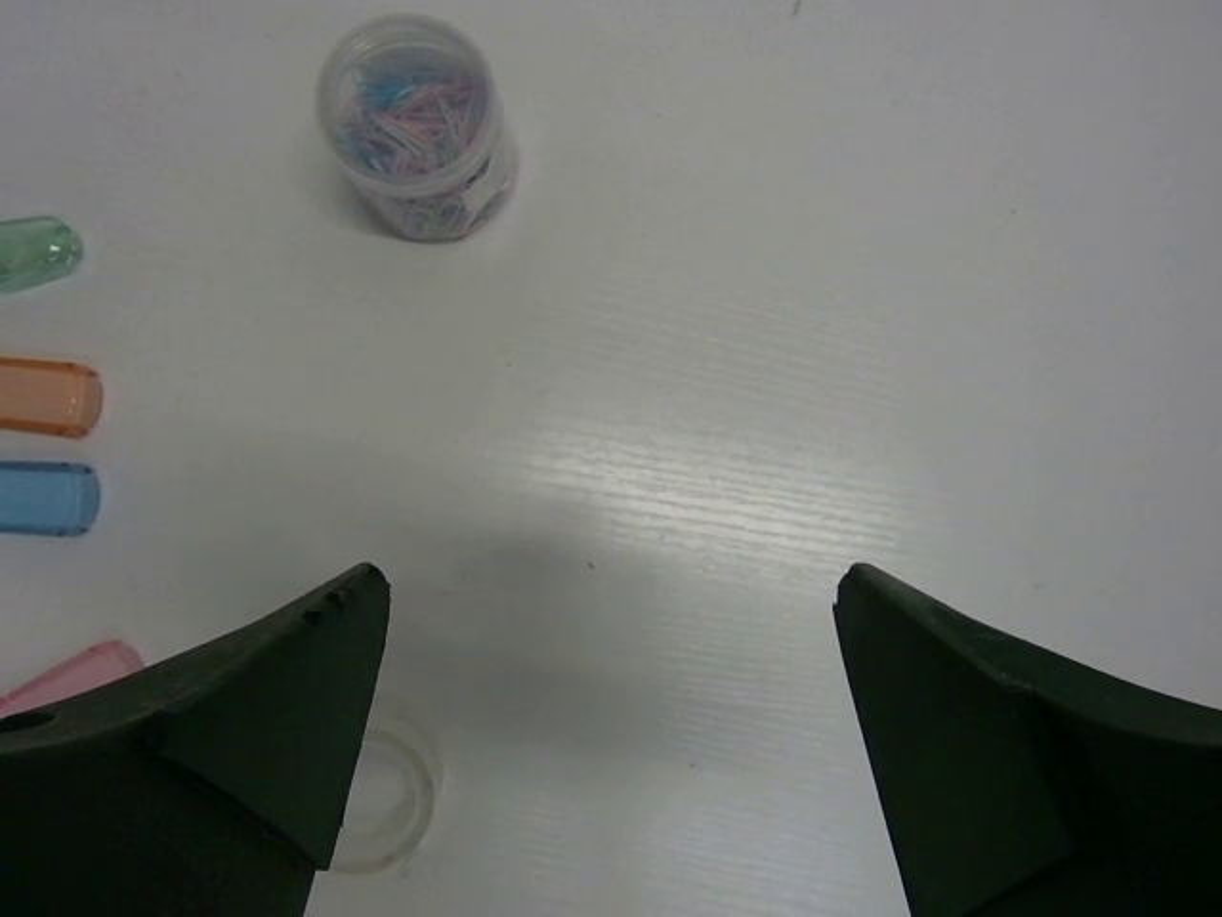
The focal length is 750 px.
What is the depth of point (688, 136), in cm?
30.1
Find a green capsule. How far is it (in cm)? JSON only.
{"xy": [41, 247], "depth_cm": 27.1}
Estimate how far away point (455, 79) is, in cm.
25.0
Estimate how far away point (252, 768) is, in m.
0.093
